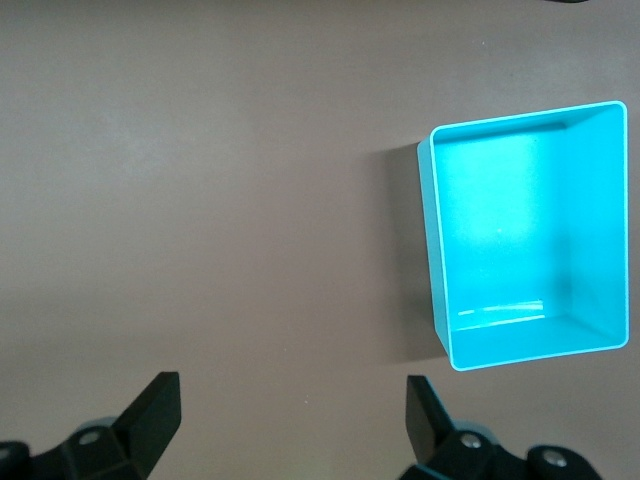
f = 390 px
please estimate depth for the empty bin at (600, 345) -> about 0.524 metres
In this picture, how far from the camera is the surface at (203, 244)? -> about 0.603 metres
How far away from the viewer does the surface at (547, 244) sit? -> about 0.609 metres
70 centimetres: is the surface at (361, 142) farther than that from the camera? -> no
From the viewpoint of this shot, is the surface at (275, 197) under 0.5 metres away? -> no
